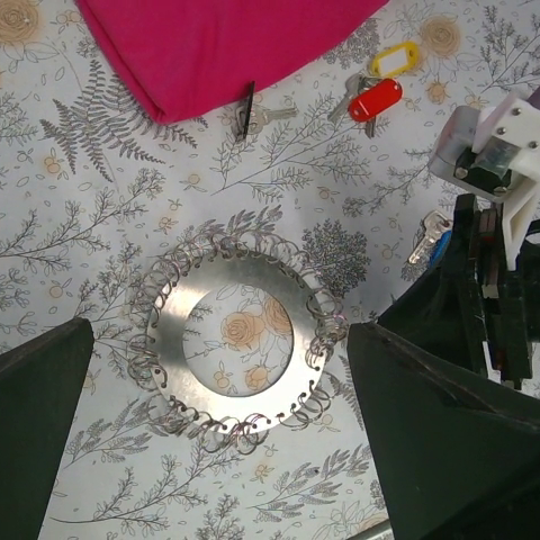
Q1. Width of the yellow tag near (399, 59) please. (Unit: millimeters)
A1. about 24mm

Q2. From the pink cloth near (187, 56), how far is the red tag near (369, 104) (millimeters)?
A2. about 156mm

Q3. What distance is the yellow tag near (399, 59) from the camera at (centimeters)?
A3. about 37.6cm

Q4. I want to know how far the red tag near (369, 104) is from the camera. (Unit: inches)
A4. about 14.4in

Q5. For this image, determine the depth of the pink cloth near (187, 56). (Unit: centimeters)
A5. about 33.1cm

